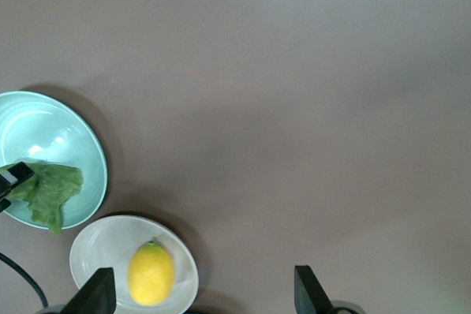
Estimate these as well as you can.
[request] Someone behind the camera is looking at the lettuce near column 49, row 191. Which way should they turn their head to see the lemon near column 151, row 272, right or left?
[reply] right
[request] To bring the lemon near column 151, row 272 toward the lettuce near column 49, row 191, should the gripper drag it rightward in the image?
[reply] no
